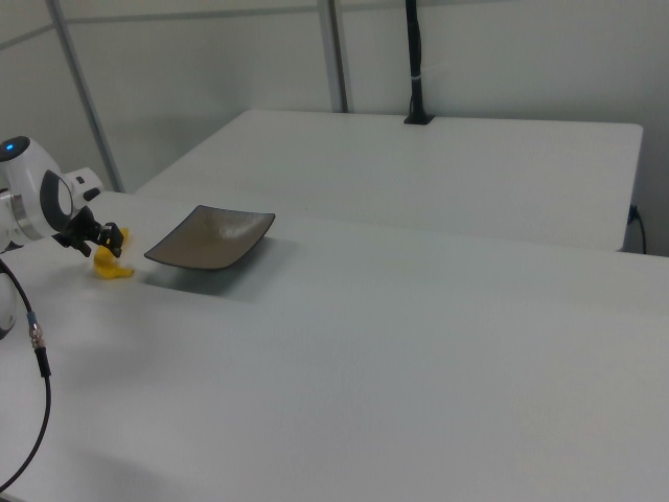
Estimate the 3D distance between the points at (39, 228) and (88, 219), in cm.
18.9
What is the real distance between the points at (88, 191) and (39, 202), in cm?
15.8
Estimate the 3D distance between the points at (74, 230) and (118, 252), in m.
0.133
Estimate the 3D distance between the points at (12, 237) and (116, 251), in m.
0.477
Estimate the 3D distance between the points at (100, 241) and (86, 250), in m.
0.089
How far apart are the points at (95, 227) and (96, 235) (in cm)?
2.2
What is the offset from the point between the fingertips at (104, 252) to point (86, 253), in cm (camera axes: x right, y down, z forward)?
-3.7, 0.2, -0.6
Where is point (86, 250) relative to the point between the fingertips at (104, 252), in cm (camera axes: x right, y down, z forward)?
-3.7, -0.5, -0.6
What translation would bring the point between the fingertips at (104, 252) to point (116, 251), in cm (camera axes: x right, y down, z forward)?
3.6, -0.2, -2.5
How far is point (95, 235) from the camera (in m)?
1.310
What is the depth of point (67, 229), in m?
1.248
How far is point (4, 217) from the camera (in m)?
0.867
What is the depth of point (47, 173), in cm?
111.5
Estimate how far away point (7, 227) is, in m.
0.872
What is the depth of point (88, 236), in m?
1.300
